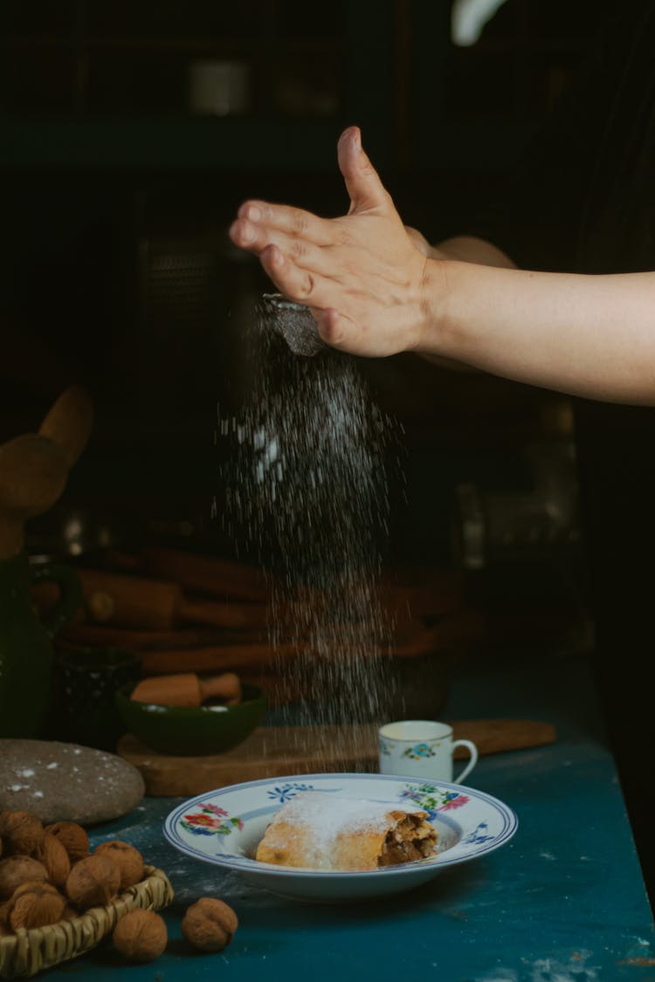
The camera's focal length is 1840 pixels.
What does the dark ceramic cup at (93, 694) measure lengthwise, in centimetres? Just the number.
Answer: 8
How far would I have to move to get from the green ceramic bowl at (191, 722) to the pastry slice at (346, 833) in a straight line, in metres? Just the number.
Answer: 0.27
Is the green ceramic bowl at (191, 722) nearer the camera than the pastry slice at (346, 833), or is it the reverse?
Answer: pastry slice
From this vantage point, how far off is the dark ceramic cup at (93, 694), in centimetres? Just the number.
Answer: 158
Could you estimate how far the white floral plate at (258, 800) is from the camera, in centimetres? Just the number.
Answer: 138
